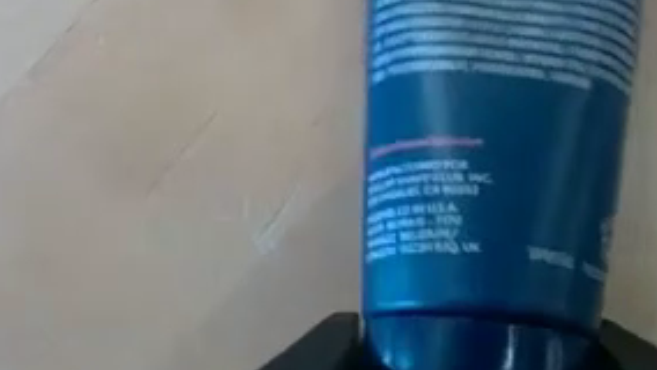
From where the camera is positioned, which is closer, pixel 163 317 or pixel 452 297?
pixel 452 297

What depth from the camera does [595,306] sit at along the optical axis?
0.088 metres

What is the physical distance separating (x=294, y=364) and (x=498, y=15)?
0.160ft

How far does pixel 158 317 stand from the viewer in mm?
110

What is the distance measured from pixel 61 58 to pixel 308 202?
42 millimetres

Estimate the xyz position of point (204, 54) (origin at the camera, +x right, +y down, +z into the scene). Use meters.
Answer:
(-0.018, -0.019, 0.115)

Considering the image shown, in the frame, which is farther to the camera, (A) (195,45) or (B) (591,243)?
(A) (195,45)

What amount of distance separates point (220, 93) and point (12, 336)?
4.6 centimetres

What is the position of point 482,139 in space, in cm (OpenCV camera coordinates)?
(1.8, -0.5, 8.9)

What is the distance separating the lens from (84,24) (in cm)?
11.7

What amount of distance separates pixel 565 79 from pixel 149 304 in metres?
0.065

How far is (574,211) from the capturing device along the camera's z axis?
0.286 feet

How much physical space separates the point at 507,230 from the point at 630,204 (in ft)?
0.111

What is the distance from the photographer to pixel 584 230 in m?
0.088

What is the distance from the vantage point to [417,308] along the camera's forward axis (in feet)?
0.286

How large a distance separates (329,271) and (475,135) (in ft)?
0.107

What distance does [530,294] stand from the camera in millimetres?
84

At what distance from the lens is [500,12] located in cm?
9.2

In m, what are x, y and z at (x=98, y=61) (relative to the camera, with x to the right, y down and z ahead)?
(-0.034, -0.018, 0.116)

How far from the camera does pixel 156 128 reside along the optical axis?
11.4 centimetres

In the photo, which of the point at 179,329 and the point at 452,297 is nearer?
the point at 452,297
